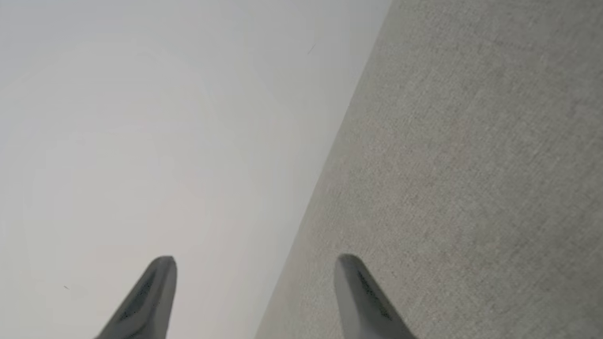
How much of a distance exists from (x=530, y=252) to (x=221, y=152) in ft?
1.54

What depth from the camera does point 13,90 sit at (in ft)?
1.61

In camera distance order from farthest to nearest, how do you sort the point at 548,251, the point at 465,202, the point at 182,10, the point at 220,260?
the point at 220,260 > the point at 182,10 > the point at 465,202 > the point at 548,251

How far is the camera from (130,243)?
0.61 metres

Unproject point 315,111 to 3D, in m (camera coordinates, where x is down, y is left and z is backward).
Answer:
(-0.082, -0.019, -0.579)

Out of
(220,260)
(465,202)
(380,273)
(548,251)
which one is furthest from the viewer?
(220,260)

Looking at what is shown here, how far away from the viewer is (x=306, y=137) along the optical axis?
595 millimetres

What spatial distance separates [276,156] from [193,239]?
0.20 metres

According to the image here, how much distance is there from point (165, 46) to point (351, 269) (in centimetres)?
48.8

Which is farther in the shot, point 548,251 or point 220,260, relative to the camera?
point 220,260

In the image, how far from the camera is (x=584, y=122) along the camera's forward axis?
16.1cm

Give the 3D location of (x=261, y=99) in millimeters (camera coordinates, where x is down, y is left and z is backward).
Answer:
(-98, 58, -560)

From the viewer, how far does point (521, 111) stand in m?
0.19

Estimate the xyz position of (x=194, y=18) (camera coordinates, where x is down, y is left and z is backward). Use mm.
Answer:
(-194, 138, -504)

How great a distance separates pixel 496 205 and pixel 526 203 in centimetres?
1.5

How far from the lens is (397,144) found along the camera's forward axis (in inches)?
10.99

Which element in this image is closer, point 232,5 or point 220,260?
point 232,5

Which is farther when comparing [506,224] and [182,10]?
[182,10]

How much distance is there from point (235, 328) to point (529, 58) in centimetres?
65.9

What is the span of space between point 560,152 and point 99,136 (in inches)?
21.39

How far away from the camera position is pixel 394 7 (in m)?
0.35

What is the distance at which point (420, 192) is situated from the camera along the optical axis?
24.1 centimetres

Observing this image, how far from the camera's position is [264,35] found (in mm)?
525
